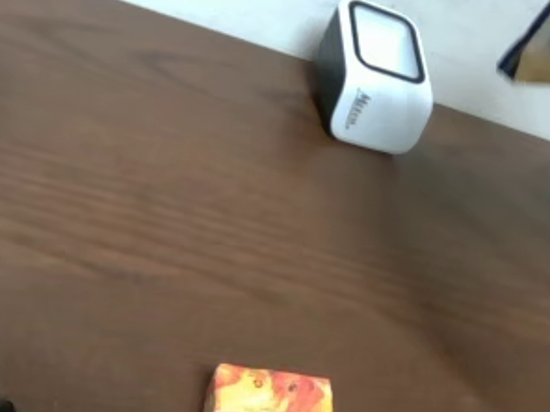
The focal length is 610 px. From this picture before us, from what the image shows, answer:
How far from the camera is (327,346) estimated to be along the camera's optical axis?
0.326 meters

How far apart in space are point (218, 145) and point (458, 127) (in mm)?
314

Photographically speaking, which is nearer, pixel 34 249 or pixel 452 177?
pixel 34 249

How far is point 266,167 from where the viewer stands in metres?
0.435

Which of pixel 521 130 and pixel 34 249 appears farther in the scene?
pixel 521 130

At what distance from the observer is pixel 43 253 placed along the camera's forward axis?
0.302m

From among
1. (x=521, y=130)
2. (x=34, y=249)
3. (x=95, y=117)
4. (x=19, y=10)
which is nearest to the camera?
(x=34, y=249)

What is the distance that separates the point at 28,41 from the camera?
440 mm

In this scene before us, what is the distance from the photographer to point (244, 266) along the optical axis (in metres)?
0.349

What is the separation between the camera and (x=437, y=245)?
44.4 centimetres

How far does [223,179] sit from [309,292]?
10.1 cm

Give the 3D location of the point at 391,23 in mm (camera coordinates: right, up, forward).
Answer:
(104, 162, 535)

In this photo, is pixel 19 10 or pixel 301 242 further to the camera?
pixel 19 10

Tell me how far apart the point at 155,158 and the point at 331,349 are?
0.168m

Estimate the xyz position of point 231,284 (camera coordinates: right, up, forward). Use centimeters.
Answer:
(-2.3, -4.4, 33.3)

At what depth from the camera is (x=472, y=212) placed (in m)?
0.506

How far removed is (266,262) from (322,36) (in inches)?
12.53

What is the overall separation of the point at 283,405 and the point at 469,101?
1.686 feet

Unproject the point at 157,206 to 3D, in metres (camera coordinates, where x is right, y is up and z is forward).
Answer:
(-0.069, -0.001, 0.359)

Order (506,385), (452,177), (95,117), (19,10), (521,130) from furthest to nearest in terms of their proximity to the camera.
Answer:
(521,130), (452,177), (19,10), (95,117), (506,385)

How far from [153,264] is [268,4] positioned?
338 mm

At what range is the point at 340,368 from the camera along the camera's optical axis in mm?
316

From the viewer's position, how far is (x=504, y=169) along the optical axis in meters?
0.598
